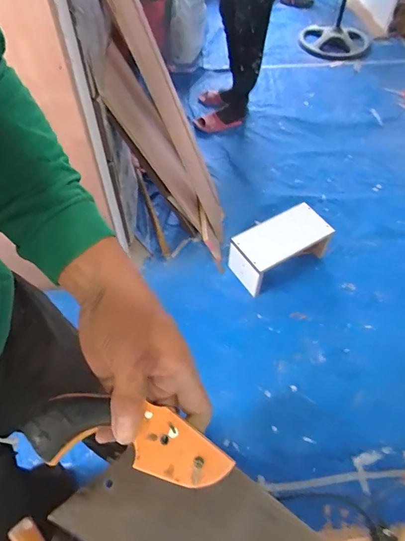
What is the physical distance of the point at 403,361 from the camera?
1374 mm

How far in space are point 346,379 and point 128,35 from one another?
1.24 meters

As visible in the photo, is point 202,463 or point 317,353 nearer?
point 202,463

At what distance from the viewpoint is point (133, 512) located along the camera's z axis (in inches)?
11.65

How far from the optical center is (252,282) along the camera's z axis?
146.6 centimetres

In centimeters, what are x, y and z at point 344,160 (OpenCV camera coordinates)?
(73.7, -57.2, 201.6)

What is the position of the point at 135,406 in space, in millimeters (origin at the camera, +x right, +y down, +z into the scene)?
(-52, 104, 297)

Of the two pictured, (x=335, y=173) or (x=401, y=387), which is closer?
(x=401, y=387)

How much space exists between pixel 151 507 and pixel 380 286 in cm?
146.9

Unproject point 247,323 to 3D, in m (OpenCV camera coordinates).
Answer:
(0.170, 0.202, 1.483)

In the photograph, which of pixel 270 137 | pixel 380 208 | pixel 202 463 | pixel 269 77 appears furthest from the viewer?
pixel 269 77

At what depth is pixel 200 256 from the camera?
1.67 m

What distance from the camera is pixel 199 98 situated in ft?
7.51

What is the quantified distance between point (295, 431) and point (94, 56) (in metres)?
1.30

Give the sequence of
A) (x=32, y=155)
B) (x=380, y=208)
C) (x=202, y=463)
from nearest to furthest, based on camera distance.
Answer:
(x=202, y=463) → (x=32, y=155) → (x=380, y=208)

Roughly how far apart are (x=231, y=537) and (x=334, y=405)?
112.5 cm

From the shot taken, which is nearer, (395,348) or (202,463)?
(202,463)

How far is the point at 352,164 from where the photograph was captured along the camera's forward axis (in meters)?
1.99

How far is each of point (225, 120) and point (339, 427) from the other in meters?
1.72

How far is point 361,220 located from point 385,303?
43.7cm

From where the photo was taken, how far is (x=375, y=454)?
1206 mm

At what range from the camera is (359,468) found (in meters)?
1.19

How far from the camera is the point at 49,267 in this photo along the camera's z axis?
1.168 ft
